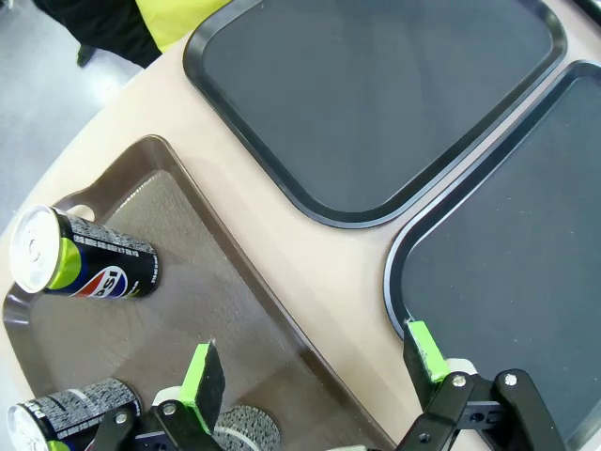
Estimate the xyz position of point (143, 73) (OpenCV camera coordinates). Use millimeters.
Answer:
(-167, -172, 288)

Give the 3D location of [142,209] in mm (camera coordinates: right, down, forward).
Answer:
(-142, -29, 268)

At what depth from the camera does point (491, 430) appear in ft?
0.282

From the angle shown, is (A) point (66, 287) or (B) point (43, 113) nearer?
(A) point (66, 287)

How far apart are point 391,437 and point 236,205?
8.60 inches

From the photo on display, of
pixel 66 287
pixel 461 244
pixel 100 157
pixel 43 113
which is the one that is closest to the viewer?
pixel 66 287

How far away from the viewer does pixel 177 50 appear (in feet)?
0.941

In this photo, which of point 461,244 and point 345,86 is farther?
point 345,86

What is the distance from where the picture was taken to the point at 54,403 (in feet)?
0.550

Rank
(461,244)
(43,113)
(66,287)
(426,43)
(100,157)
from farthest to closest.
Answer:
(43,113), (100,157), (426,43), (461,244), (66,287)

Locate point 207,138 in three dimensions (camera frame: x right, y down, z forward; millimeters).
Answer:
(-85, -88, 270)

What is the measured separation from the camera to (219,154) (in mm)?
267

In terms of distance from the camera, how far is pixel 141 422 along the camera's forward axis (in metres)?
0.085

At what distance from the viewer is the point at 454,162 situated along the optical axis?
242 mm

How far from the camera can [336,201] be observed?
25.0 centimetres

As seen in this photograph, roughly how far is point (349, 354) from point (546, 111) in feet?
0.895

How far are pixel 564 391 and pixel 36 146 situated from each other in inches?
63.01

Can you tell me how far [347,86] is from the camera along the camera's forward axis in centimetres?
25.9

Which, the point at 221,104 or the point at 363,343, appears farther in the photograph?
the point at 221,104

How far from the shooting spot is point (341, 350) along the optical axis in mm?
239

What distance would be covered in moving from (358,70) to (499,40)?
150 mm

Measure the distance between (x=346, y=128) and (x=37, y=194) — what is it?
337 millimetres

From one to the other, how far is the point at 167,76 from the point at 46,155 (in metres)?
1.115
